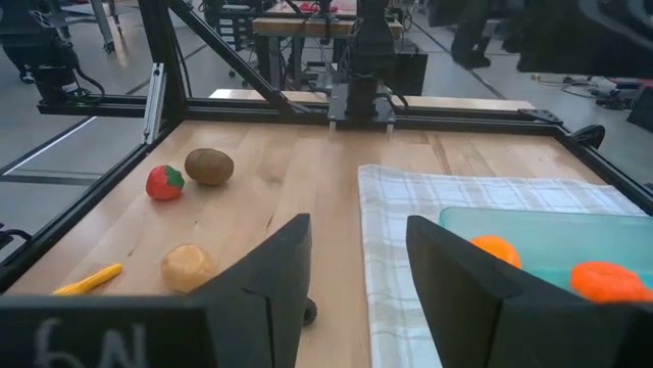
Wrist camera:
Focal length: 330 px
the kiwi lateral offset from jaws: 16.5cm left
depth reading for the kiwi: 43.8cm
